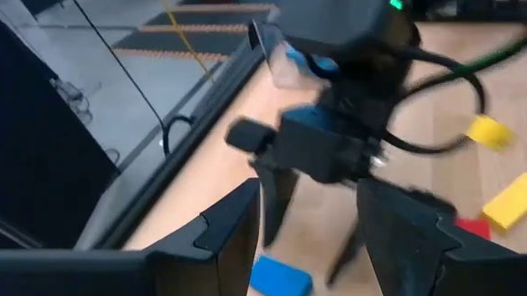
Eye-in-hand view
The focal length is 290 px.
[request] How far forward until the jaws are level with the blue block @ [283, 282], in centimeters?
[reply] approximately 9.6 centimeters
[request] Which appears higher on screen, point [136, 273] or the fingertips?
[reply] the fingertips
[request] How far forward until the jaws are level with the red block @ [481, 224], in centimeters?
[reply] approximately 11.7 centimeters
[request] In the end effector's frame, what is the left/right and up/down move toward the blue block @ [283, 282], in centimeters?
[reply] left 1.0 centimeters, down 13.8 centimeters
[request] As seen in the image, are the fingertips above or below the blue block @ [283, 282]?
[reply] above
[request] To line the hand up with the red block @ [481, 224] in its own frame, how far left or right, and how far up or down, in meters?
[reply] right 0.160 meters, down 0.094 meters
